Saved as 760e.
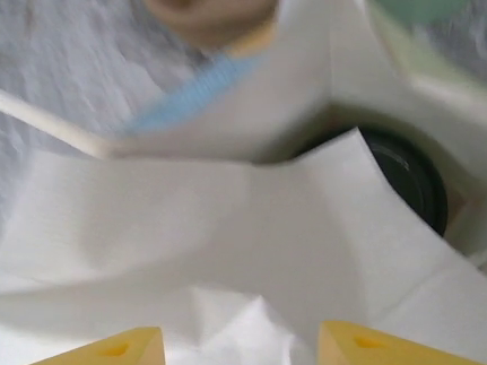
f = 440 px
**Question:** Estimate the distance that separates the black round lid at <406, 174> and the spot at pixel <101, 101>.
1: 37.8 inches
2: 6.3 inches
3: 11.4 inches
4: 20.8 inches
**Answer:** 3

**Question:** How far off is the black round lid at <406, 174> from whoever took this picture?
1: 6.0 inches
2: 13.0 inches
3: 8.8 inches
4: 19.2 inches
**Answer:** 3

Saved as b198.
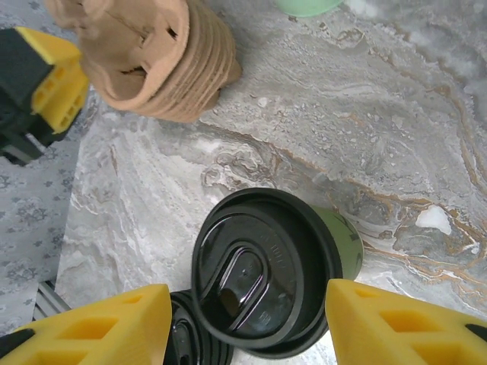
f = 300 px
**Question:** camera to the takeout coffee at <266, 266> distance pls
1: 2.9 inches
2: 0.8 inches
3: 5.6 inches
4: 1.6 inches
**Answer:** 3

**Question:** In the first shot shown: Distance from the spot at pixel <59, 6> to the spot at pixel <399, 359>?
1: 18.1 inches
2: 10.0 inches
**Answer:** 1

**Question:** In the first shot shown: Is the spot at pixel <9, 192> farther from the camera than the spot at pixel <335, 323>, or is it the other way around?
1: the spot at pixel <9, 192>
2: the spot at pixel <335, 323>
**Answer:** 1

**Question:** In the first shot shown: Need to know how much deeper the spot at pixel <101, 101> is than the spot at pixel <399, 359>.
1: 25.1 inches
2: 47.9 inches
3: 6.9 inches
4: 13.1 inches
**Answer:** 4

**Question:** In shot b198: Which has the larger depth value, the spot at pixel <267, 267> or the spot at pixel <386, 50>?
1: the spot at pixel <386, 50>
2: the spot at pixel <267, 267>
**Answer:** 1

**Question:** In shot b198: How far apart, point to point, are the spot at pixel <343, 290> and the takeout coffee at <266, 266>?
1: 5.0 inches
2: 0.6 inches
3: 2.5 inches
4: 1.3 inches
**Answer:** 3

